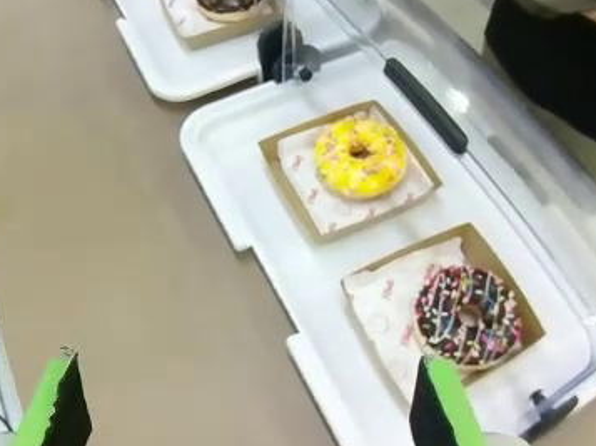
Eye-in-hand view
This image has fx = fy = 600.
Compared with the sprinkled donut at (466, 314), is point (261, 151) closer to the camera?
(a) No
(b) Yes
a

